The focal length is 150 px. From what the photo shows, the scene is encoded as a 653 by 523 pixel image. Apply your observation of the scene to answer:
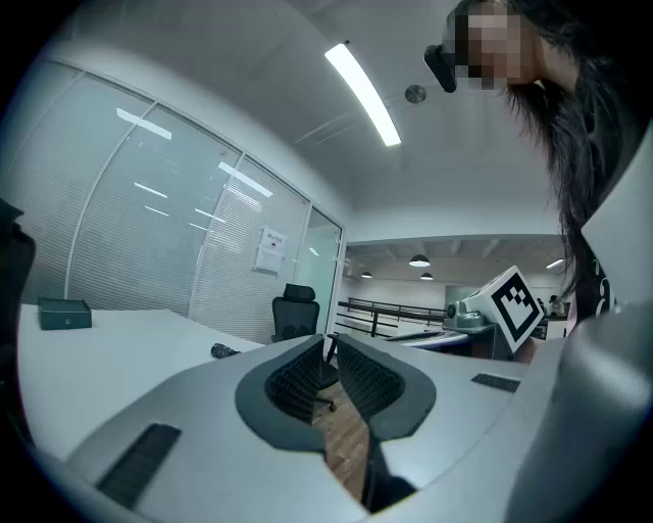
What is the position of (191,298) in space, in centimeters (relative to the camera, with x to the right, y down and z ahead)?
(-112.4, 31.5, 100.1)

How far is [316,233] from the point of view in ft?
7.561

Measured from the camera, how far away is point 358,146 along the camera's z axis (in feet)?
7.531

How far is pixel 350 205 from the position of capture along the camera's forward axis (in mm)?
3031

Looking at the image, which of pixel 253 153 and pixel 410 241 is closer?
pixel 253 153

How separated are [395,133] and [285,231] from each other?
1.670 metres

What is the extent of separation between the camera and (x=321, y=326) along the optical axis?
2468 mm

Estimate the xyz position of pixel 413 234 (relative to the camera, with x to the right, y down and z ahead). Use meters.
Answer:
(1.327, -0.406, 2.199)

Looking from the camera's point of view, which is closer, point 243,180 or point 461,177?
point 243,180

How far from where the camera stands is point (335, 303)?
2.617m

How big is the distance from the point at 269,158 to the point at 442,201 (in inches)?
99.99

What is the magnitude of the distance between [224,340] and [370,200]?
9.998ft

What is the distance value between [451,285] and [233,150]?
6987mm

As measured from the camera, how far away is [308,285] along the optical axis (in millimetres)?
2181

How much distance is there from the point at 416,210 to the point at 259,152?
239.7 cm

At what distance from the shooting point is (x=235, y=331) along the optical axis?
130.6 centimetres

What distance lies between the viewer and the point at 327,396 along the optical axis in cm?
132.0

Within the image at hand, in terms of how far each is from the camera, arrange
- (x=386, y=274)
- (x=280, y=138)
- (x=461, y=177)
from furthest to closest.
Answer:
(x=386, y=274) → (x=461, y=177) → (x=280, y=138)

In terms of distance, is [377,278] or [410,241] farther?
[377,278]

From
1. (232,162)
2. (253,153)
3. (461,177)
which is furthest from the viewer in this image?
(461,177)

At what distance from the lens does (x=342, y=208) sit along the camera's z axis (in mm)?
2798

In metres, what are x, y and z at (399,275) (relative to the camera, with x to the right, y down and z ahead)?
(2.456, 0.510, 5.028)

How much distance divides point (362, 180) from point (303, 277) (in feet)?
8.133
